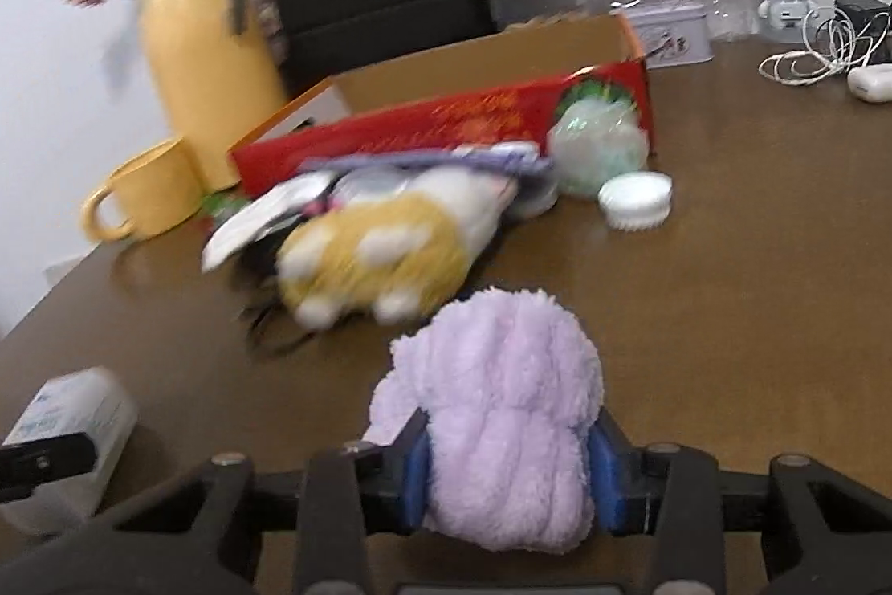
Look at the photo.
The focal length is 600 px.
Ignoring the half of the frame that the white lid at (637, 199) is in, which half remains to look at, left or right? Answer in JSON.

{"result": "left"}

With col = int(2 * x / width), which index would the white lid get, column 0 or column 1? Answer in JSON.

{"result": "column 1"}

